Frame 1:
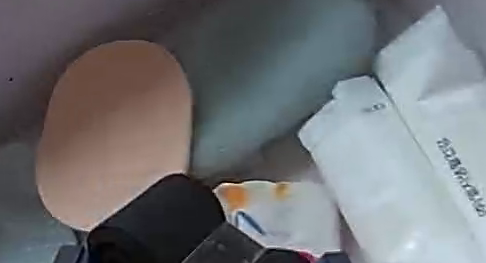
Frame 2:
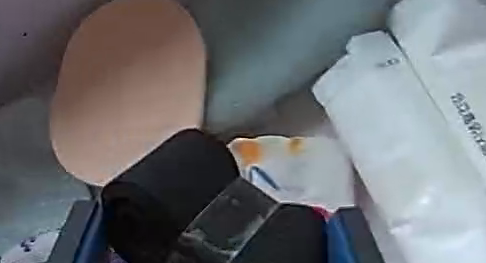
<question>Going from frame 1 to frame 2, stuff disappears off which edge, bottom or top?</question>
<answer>top</answer>
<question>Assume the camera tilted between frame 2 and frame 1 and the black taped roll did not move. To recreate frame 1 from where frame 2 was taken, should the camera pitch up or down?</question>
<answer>up</answer>
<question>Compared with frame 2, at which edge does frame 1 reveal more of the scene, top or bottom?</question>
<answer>top</answer>
